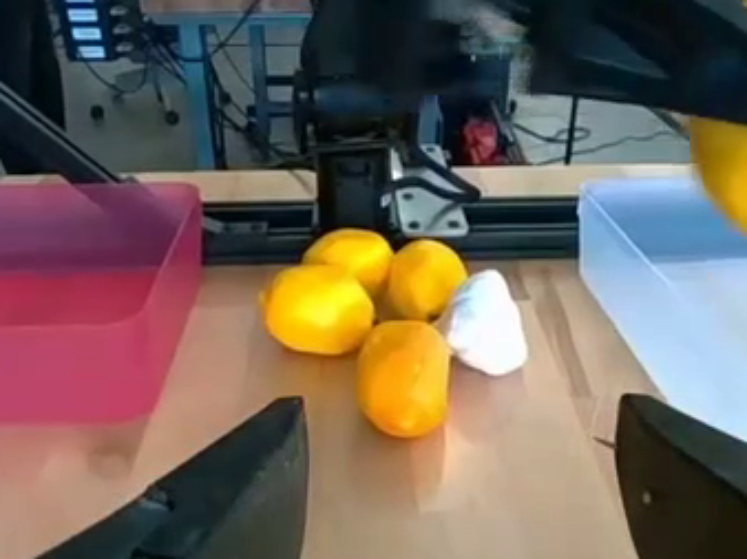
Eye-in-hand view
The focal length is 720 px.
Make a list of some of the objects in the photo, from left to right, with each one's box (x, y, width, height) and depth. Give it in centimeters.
1. orange fruit: [263, 265, 113, 91], 42.5 cm
2. orange fruit: [356, 320, 95, 117], 36.8 cm

